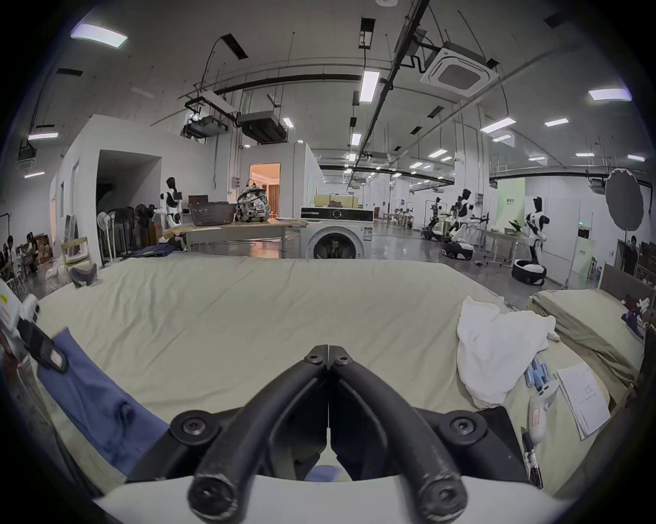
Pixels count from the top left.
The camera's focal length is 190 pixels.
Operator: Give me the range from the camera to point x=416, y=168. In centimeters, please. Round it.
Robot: Point x=416, y=168 sits about 686 cm away.
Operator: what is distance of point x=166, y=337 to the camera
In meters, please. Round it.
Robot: Somewhere near 0.33 m.
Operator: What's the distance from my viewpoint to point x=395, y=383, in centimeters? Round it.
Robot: Its depth is about 28 cm.
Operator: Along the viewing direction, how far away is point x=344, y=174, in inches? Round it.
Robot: That's 288 in.
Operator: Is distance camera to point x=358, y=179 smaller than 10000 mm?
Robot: Yes
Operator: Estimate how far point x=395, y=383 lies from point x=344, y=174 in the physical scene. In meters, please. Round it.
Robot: Estimated: 7.99 m.
